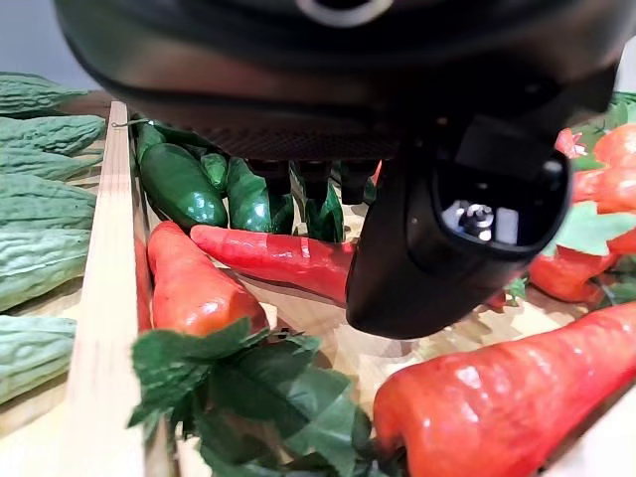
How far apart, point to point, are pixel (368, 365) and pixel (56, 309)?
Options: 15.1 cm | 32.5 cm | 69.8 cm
15.1 cm
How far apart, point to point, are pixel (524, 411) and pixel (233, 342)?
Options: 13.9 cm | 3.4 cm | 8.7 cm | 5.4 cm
8.7 cm
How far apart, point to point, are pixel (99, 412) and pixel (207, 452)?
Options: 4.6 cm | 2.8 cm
2.8 cm
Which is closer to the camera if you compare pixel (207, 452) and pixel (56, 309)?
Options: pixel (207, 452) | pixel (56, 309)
pixel (207, 452)
